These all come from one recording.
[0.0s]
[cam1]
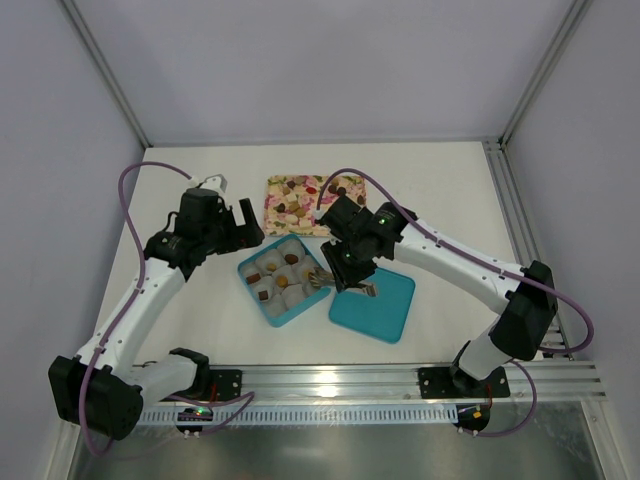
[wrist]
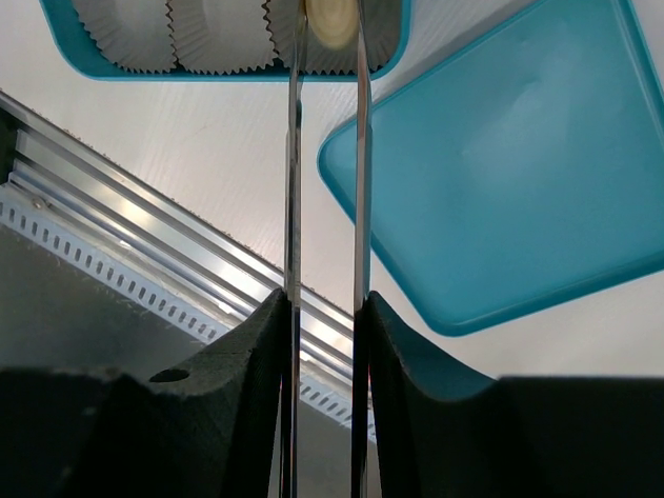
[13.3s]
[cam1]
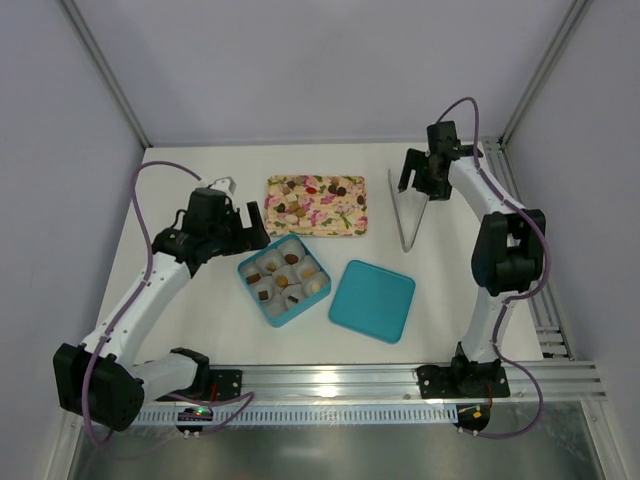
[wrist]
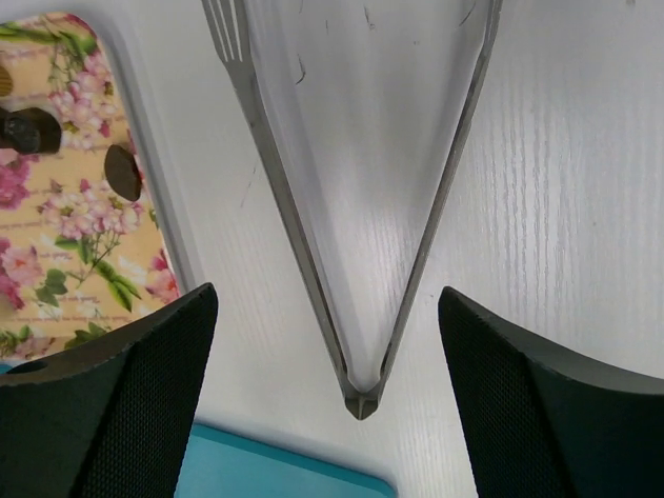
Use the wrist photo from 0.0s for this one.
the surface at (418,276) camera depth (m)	0.314
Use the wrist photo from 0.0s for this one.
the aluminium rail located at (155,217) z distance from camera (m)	0.338
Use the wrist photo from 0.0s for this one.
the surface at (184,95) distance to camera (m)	0.276
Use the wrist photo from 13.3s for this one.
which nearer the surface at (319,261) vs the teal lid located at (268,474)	surface at (319,261)
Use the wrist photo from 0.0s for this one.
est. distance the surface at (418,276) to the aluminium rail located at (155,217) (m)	0.217
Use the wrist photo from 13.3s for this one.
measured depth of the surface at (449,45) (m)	0.195
